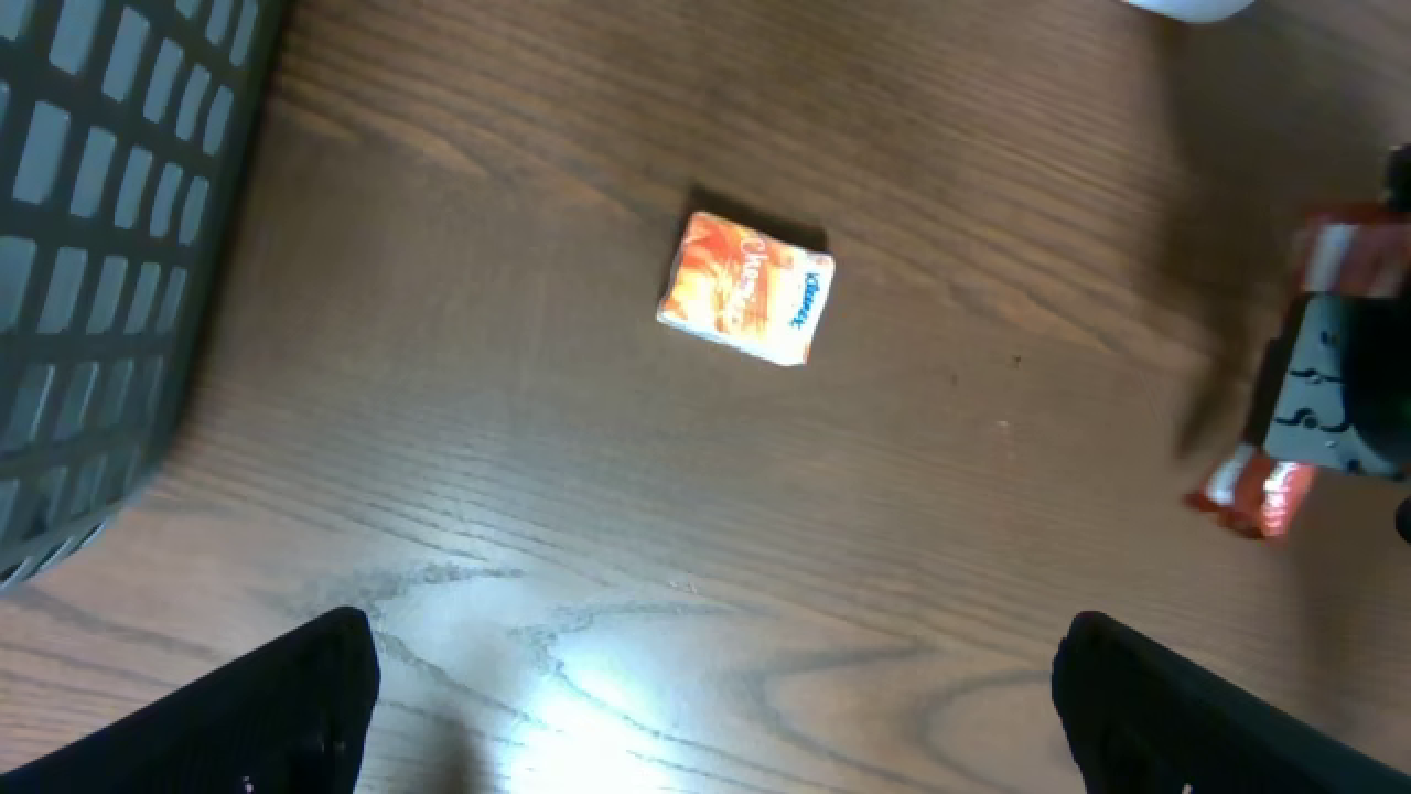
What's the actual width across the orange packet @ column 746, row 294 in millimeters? 72
